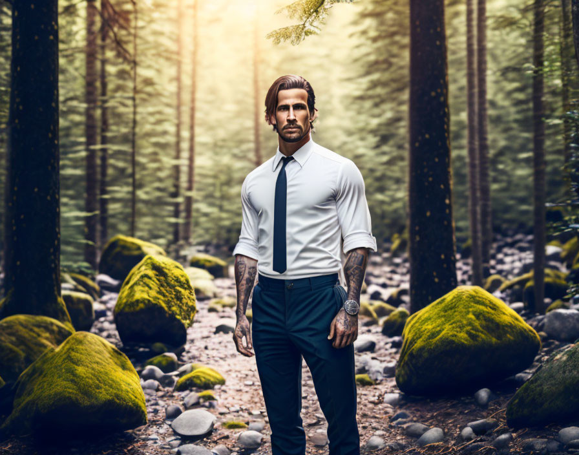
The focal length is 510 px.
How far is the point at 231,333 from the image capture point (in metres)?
9.33

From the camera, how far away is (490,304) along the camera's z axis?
20.2 ft

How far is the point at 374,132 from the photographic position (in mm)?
22297

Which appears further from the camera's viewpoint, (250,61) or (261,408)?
(250,61)

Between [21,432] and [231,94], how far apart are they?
31.8 meters

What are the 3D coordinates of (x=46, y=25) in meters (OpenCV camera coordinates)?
(-3.71, -3.08, 7.79)

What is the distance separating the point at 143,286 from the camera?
26.5 feet

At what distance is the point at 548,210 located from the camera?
18641mm

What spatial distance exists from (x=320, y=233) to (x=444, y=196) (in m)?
5.06

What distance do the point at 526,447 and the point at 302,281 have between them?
2712 mm

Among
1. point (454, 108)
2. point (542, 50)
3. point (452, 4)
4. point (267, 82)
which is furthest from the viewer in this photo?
point (267, 82)

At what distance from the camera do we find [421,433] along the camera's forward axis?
5.24 metres

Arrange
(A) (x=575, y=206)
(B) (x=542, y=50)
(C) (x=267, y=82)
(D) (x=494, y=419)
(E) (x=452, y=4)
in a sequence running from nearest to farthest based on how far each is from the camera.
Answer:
1. (D) (x=494, y=419)
2. (A) (x=575, y=206)
3. (B) (x=542, y=50)
4. (E) (x=452, y=4)
5. (C) (x=267, y=82)

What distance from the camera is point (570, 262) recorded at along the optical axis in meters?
14.0

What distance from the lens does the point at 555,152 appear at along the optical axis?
19266 mm

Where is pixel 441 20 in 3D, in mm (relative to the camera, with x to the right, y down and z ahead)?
(2304, -3135, 7727)

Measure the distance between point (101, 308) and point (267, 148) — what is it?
18971 mm

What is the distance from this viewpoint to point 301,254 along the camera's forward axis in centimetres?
318

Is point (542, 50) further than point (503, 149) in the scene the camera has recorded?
No

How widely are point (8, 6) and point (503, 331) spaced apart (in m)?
15.7

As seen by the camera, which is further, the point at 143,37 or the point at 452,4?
the point at 143,37

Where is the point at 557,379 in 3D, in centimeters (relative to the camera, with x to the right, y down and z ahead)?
(243, 137, 461)

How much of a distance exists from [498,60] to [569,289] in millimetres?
20352
